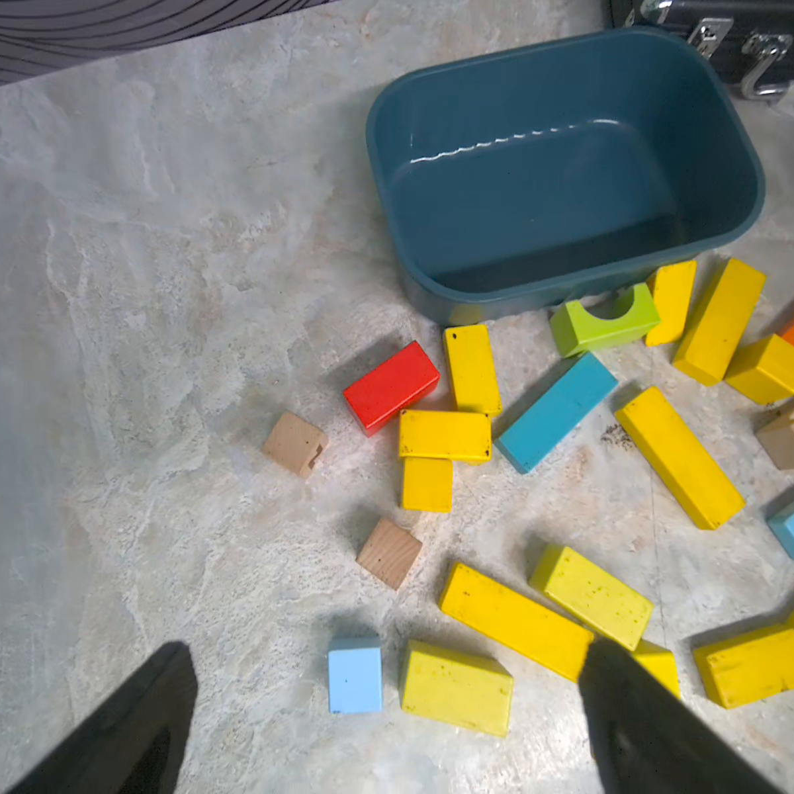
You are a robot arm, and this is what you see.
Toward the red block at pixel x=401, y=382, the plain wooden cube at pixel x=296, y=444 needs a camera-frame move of 0.065 m to the right, 0.036 m up and 0.011 m forward.
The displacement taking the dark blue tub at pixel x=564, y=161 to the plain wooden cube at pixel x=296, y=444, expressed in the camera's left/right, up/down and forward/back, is 0.196 m to the left, 0.203 m down and 0.080 m back.
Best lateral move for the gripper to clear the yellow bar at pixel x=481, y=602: left.
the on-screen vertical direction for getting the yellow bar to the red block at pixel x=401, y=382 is up
